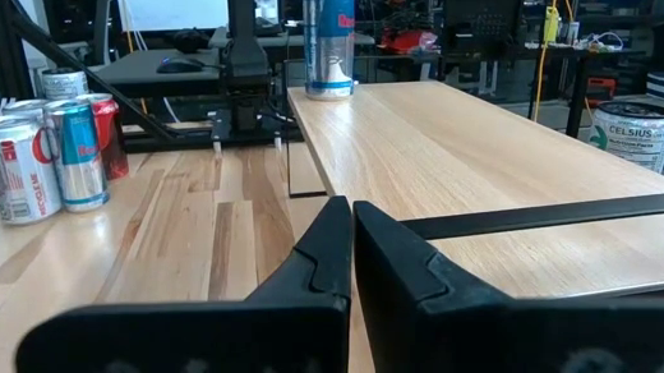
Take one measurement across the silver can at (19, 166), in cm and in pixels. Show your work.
Actual size: about 12.6 cm
Opposite edges: (6, 117), (34, 222)
Size in pixels = sqrt((34 - 6)^2 + (222 - 117)^2) = 109 px
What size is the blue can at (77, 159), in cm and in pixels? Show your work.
Actual size: about 14.0 cm
Opposite edges: (65, 100), (88, 210)
Size in pixels = sqrt((88 - 65)^2 + (210 - 100)^2) = 112 px
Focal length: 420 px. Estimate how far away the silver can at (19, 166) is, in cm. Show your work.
Depth = focal length * actual size / size in pixels = 420 * 12.6 / 109 = 48.6 cm
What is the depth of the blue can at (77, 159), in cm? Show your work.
Depth = focal length * actual size / size in pixels = 420 * 14.0 / 112 = 52.5 cm
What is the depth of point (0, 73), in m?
0.64
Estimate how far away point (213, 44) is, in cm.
144.1
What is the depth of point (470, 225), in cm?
19.6
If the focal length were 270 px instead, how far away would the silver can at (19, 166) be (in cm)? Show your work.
Depth = focal length * actual size / size in pixels = 270 * 12.6 / 109 = 31.2 cm
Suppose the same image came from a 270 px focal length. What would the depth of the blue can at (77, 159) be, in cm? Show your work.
Depth = focal length * actual size / size in pixels = 270 * 14.0 / 112 = 33.8 cm
